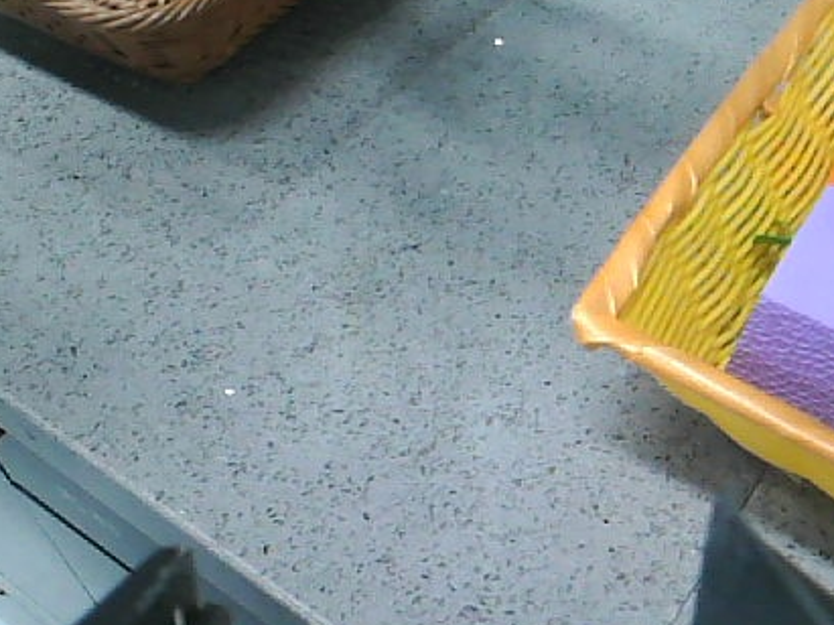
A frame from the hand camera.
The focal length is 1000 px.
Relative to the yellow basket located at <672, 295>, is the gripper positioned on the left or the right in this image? left
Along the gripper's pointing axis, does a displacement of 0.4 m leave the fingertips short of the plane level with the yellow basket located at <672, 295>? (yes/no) No
